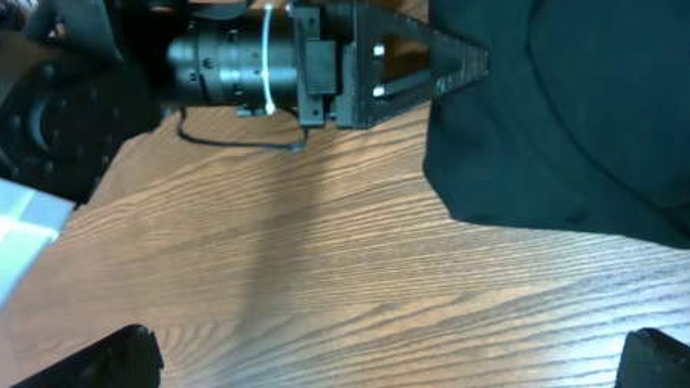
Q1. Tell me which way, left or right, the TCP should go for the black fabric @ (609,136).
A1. Right

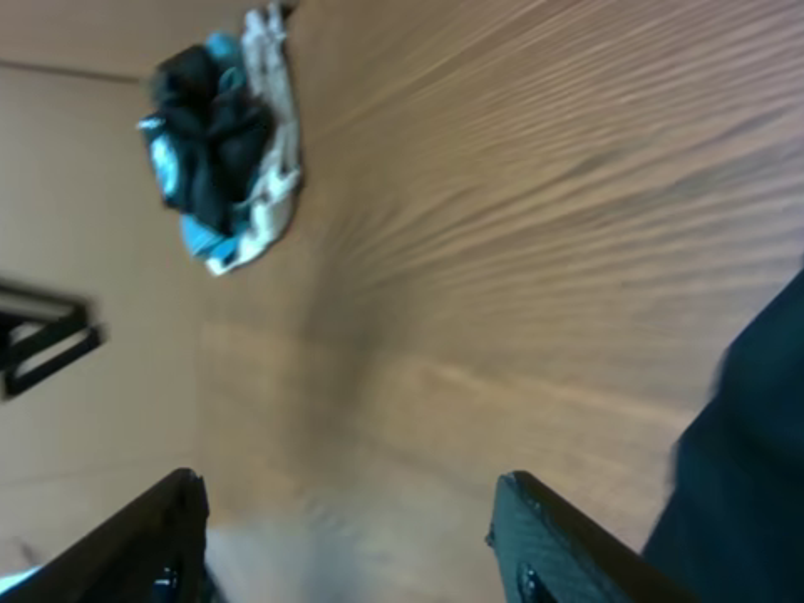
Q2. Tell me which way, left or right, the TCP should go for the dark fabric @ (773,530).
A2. Right

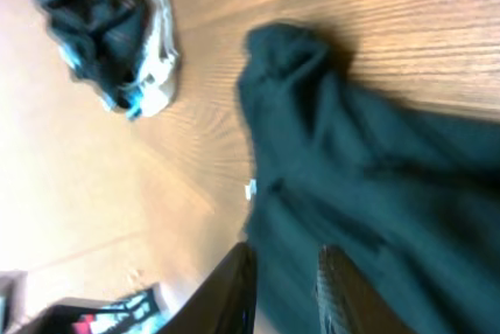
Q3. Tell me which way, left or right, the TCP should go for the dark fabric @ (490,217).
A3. Right

